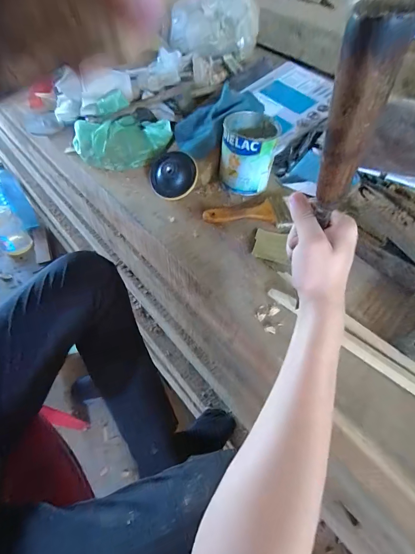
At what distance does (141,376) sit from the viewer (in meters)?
0.576

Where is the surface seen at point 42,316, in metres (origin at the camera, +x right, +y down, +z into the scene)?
(-0.278, 0.067, 0.487)

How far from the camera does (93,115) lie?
0.641 meters

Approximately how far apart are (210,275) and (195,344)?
0.244 meters

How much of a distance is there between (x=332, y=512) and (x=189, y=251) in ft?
1.671

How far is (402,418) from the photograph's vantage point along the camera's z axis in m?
0.333

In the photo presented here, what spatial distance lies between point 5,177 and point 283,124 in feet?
3.916

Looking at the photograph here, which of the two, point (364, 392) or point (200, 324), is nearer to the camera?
point (364, 392)

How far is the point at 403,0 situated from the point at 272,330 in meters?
2.023

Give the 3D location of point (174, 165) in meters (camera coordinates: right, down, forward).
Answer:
(-0.059, -0.197, 0.510)

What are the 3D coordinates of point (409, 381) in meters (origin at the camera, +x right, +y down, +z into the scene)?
(0.243, 0.125, 0.346)

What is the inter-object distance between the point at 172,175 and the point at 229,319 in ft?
0.908

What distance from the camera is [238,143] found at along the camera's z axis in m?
0.481

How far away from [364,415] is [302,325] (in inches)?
6.34

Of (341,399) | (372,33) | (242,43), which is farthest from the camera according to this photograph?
(242,43)

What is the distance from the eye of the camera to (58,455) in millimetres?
464

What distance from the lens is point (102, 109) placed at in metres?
0.636

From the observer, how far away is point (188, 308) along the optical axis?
0.539 meters

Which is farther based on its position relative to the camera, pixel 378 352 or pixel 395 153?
pixel 395 153

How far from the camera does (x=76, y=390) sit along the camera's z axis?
3.004ft

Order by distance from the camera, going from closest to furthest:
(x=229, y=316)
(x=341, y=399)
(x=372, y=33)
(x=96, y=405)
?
1. (x=372, y=33)
2. (x=341, y=399)
3. (x=229, y=316)
4. (x=96, y=405)

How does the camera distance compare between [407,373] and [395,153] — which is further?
[395,153]

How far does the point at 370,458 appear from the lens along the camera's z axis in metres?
0.323
